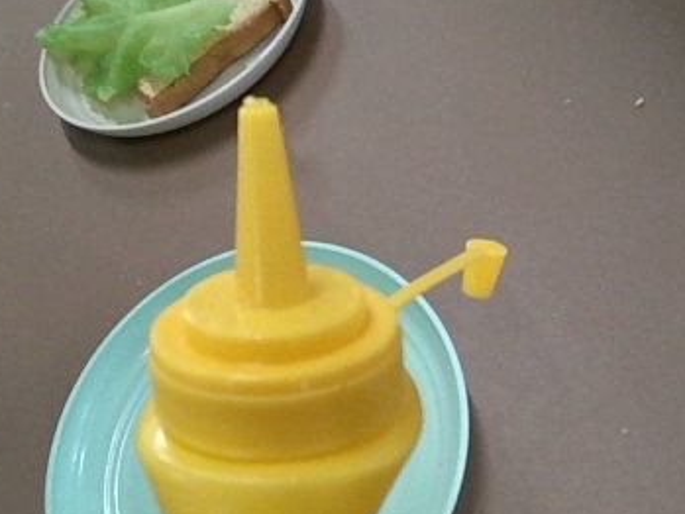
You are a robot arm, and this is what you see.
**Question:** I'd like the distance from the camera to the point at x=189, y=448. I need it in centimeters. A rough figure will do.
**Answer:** 10

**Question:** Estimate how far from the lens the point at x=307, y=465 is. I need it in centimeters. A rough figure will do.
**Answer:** 9

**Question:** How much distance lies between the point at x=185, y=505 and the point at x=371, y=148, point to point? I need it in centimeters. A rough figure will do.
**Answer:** 35

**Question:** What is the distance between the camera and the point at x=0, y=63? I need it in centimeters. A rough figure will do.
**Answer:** 60

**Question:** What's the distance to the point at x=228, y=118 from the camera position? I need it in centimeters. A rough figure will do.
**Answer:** 48

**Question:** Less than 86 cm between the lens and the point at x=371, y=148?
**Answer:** yes

